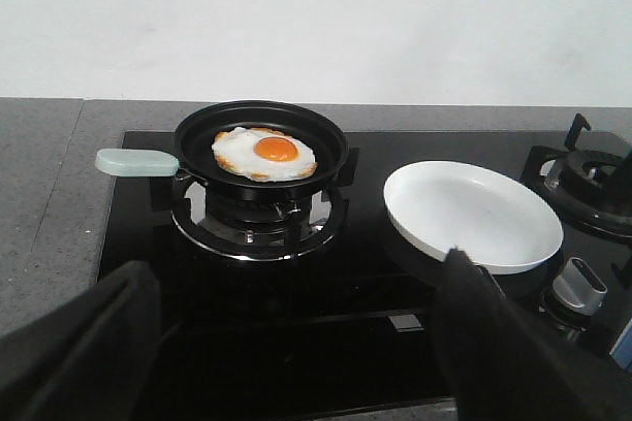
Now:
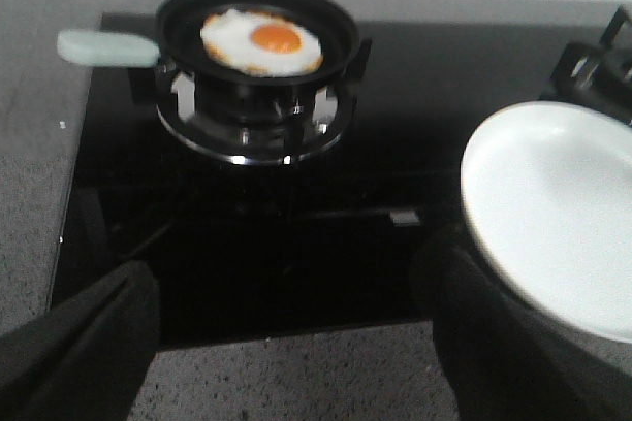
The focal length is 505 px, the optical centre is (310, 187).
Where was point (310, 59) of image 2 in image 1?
[306, 166]
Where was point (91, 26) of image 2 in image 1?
[114, 143]
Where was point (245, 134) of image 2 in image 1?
[250, 235]
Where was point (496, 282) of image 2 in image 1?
hidden
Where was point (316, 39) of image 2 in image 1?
[311, 149]
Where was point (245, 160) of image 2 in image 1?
[249, 259]
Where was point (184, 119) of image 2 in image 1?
[195, 222]
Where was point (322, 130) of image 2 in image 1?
[318, 230]
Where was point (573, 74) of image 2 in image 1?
[542, 174]
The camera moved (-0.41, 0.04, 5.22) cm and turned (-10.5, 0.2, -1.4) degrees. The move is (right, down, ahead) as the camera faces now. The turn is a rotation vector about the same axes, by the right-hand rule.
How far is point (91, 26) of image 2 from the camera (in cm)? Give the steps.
Same point in image 1: (114, 143)
Lens distortion: small
With the camera's turn undone = (114, 143) rotated by (10.5, -0.2, 1.4) degrees = (107, 42)
Disparity in x = 107 − 91 = 16 px
Pixels from centre = 107 − 310 = -203 px
Depth = (focal length × move right − pixels from centre × move ahead) / disparity = (505 × (-0.41) − (-203) × 5.22) / 16 = (-207.05 − (-1059.66)) / 16 = 852.61 / 16 = 53.3 cm
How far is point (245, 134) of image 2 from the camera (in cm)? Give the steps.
Same point in image 1: (250, 235)
Lens distortion: small
With the camera's turn undone = (250, 235) rotated by (10.5, -0.2, 1.4) degrees = (248, 141)
Disparity in y = 141 − 134 = 7 px, too small to triangulate
Depth by eye ≈ 41.9 cm
